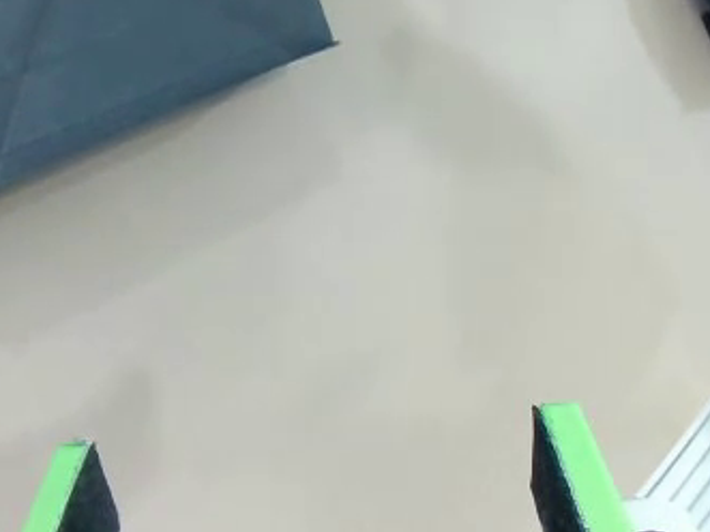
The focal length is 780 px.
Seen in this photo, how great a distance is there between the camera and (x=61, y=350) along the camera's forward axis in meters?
0.36

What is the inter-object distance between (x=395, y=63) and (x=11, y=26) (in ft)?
0.82

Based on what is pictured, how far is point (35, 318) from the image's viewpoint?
360 mm

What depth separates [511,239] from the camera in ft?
1.66

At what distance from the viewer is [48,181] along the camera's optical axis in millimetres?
371

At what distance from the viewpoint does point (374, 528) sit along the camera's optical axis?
43.4 centimetres

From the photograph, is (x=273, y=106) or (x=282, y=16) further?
(x=273, y=106)

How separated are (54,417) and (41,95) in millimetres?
157

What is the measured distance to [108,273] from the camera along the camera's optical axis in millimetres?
381

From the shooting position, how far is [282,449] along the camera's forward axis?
1.357 feet

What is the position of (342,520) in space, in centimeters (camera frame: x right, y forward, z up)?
(-0.6, 42.5, -14.4)

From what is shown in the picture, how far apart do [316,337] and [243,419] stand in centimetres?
6.2

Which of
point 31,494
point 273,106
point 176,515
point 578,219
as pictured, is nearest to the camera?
point 31,494

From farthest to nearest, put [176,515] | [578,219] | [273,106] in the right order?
1. [578,219]
2. [273,106]
3. [176,515]

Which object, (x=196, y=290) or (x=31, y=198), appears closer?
(x=31, y=198)

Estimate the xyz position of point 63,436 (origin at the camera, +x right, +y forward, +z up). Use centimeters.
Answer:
(-14.3, 36.0, -8.6)

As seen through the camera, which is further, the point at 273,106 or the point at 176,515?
the point at 273,106

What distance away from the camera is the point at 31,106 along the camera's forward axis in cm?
30.8

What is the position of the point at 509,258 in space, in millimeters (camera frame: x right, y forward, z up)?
(101, 503, 4)

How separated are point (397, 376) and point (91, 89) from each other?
0.24m

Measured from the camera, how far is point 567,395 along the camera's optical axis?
514 millimetres

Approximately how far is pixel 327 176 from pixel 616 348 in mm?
252

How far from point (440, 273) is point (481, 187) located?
0.220 feet
